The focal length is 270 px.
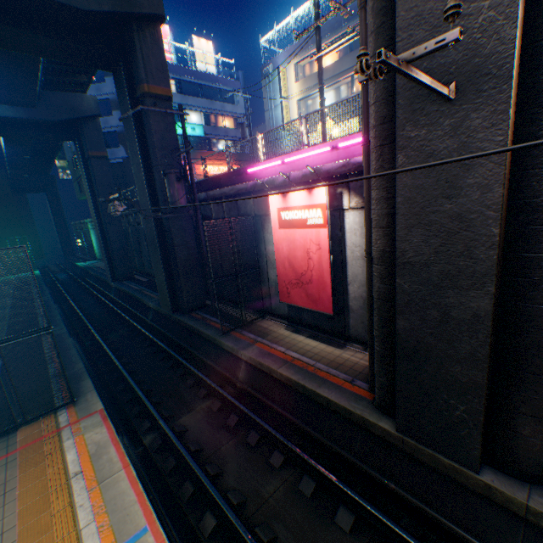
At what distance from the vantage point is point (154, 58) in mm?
12484

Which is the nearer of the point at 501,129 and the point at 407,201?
the point at 501,129

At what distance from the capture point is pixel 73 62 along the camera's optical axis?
12242 millimetres

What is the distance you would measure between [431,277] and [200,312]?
12.2 meters

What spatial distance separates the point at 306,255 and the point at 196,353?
23.2 ft

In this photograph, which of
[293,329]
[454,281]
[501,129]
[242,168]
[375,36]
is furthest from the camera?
[242,168]

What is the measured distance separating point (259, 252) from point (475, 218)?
9228 mm

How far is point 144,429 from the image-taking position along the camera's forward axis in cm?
852

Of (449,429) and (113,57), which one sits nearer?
(449,429)

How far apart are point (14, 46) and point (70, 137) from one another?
13.1 metres

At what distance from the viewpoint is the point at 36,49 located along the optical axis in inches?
438

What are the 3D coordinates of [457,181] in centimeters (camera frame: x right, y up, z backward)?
(289, 139, -421)

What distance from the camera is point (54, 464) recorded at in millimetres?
6191

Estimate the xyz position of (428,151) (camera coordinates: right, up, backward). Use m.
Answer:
(2.55, 1.94, -4.40)

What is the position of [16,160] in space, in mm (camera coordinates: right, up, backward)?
(-30930, 13432, -32938)

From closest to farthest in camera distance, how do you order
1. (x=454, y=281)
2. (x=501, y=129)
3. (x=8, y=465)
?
(x=501, y=129), (x=454, y=281), (x=8, y=465)

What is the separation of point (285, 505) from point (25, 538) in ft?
15.8

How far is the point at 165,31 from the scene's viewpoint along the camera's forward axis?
102 feet

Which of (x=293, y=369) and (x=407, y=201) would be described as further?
(x=293, y=369)

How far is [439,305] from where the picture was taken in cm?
483

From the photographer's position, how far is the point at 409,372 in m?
5.55

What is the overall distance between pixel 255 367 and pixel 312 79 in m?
24.5

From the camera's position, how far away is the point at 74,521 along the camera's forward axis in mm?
4934
